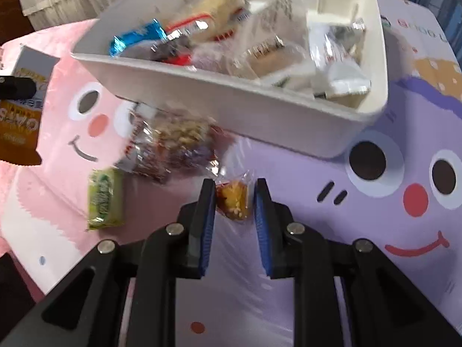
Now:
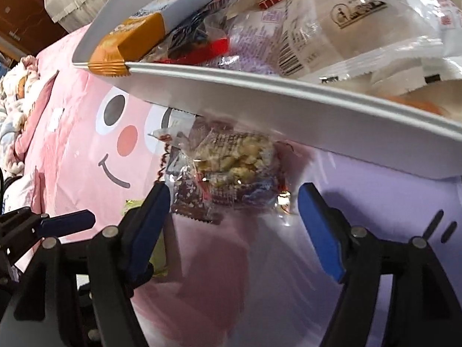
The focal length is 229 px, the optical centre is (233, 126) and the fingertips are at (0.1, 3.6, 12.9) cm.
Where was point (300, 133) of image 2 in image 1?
[226, 119]
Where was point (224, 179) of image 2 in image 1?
[175, 144]
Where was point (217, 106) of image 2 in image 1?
[174, 99]
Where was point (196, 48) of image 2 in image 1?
[168, 59]
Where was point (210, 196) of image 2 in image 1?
[163, 158]
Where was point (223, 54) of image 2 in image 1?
[184, 66]
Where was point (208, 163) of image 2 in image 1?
[165, 133]
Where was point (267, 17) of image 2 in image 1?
[217, 47]
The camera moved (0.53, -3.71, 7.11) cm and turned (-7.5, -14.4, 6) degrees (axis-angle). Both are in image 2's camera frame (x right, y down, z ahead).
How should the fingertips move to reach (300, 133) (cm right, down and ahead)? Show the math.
In image 1: (226, 119)
Lens distortion: small
Without the rotation = (226, 119) rotated by (7.5, 14.4, -6) degrees = (282, 86)
Parallax in y = 86 − 133 = -47 px
Pixels from centre = 86 − 126 = -40 px
Depth = (focal length × move down − pixels from centre × move ahead) / parallax = (229 × (-3.71) − (-40) × 7.11) / (-47) = (-849.59 − (-284.4)) / (-47) = -565.19 / (-47) = 12.0 cm
Right of the camera = (x − centre x) × depth / focal length = (300 − 233) × 12.0 / 229 = 3.5 cm
Down from the camera = (y − centre y) × depth / focal length = (133 − 126) × 12.0 / 229 = 0.4 cm
Offset = (right, down, depth) − fingertips = (3.5, 0.4, 12.0) − (0.1, 3.6, 12.9) = (3.4, -3.2, -0.9) cm
Between the fingers? no
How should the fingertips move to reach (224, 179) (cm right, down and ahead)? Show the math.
In image 1: (175, 144)
Lens distortion: small
Without the rotation = (175, 144) rotated by (7.5, 14.4, -6) degrees = (234, 117)
Parallax in y = 117 − 179 = -62 px
Pixels from centre = 117 − 126 = -9 px
Depth = (focal length × move down − pixels from centre × move ahead) / parallax = (229 × (-3.71) − (-9) × 7.11) / (-62) = (-849.59 − (-63.99)) / (-62) = -785.6 / (-62) = 12.7 cm
Right of the camera = (x − centre x) × depth / focal length = (224 − 233) × 12.7 / 229 = -0.5 cm
Down from the camera = (y − centre y) × depth / focal length = (179 − 126) × 12.7 / 229 = 2.9 cm
Offset = (right, down, depth) − fingertips = (-0.5, 2.9, 12.7) − (0.1, 3.6, 12.9) = (-0.6, -0.7, -0.2) cm
Between the fingers? yes
